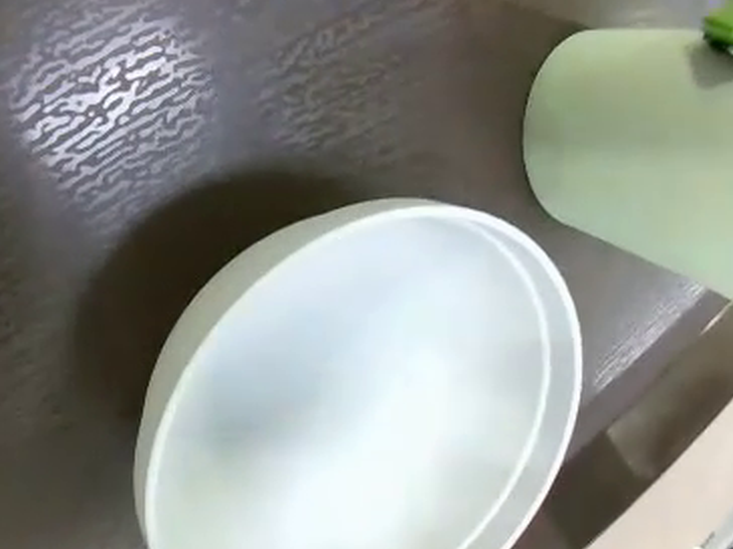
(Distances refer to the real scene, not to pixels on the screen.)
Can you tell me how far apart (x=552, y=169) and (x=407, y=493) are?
103mm

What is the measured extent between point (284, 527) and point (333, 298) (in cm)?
6.2

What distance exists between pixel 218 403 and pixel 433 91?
10.2 centimetres

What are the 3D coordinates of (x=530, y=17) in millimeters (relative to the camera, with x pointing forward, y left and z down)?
(211, -51, -79)

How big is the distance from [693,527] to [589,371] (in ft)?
0.667

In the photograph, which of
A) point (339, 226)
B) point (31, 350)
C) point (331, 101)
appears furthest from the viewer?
point (331, 101)

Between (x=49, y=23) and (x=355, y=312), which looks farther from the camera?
(x=355, y=312)

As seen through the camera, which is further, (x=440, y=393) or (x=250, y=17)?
(x=440, y=393)

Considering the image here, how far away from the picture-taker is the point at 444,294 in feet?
0.608

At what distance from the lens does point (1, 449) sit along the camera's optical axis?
16.2 centimetres

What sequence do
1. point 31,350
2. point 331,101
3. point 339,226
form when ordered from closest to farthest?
point 339,226 < point 31,350 < point 331,101

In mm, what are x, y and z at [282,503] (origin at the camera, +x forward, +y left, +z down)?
(188, 22, 61)

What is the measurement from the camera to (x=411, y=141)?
7.86 inches

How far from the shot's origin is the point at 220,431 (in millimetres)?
179

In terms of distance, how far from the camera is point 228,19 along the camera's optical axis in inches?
6.41

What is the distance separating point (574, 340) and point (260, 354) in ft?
0.258

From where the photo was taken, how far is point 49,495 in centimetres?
17.1

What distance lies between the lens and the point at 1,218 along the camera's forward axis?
0.149m

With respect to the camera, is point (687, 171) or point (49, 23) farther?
point (687, 171)

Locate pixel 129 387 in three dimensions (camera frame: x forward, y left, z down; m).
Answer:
(0.176, 0.060, 0.028)

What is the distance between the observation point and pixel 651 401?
295mm

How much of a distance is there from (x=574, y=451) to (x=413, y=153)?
0.494ft

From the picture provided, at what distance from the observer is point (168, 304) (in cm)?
17.6
